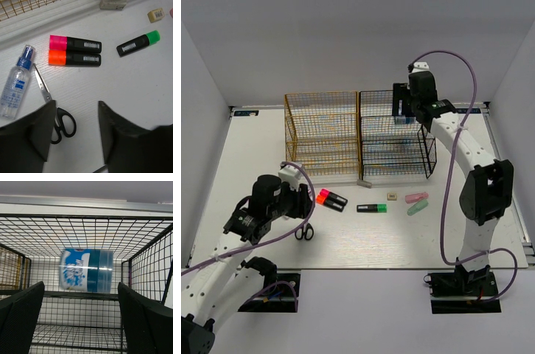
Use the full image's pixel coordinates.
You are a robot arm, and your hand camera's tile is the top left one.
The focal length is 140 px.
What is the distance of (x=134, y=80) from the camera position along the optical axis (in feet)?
1.055

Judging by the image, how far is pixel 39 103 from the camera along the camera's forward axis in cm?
26.7

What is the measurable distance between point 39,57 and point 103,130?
21.5 cm

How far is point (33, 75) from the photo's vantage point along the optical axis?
0.267 metres

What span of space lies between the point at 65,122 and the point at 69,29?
7.38 inches

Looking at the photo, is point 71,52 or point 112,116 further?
point 71,52

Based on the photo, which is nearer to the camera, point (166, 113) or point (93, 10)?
point (93, 10)

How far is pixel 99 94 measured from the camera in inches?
11.77

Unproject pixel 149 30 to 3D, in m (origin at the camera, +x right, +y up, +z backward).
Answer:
(0.149, 0.131, -0.337)

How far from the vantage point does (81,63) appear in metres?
0.279

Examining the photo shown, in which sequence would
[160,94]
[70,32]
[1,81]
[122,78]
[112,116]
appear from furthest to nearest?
[160,94] → [122,78] → [70,32] → [1,81] → [112,116]

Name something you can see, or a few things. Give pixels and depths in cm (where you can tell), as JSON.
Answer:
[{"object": "beige cube", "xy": [155, 14], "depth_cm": 32.8}, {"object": "orange-ended marker", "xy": [74, 58], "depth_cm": 27.2}, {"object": "clear spray bottle", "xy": [14, 90]}, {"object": "black-handled scissors", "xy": [63, 122], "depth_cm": 27.7}, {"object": "green-ended marker", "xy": [137, 44], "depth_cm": 31.1}, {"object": "pink-ended marker", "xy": [75, 43], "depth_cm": 27.3}]

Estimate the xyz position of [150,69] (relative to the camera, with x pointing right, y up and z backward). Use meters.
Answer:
(0.150, 0.038, -0.333)

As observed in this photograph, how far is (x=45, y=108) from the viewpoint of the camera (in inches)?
4.53

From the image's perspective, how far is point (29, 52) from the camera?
0.805 ft

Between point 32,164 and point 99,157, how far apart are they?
0.242m

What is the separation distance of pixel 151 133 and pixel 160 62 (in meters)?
0.349

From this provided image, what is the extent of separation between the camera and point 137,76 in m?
0.324
